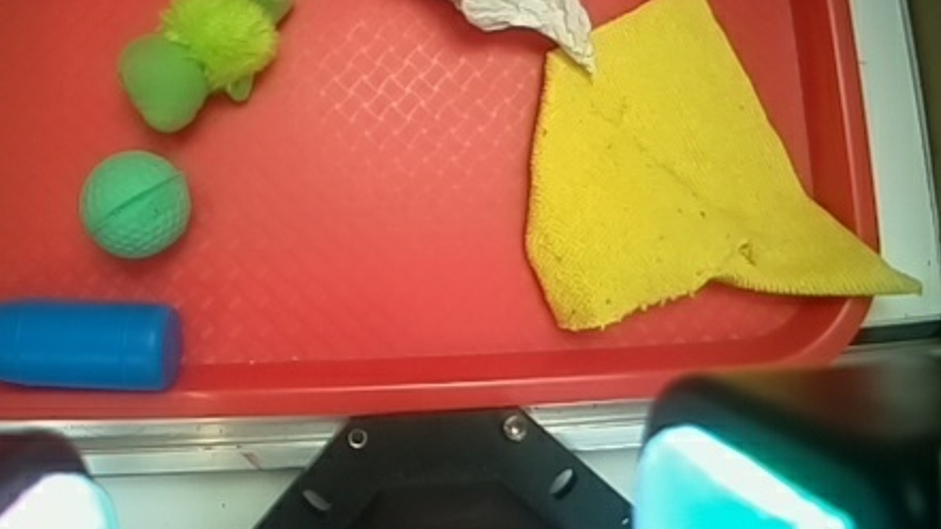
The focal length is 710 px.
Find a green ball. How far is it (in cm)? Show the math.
Pixel: (137, 203)
Opposite edges: (136, 150), (136, 259)
Size in pixels = 259 - 150 = 109 px
Real size ≈ 4.0 cm
Depth = focal length * real size / size in pixels = 710 * 4.0 / 109 = 26.1 cm
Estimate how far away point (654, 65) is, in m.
0.291
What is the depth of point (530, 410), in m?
0.280
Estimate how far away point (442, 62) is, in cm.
29.1
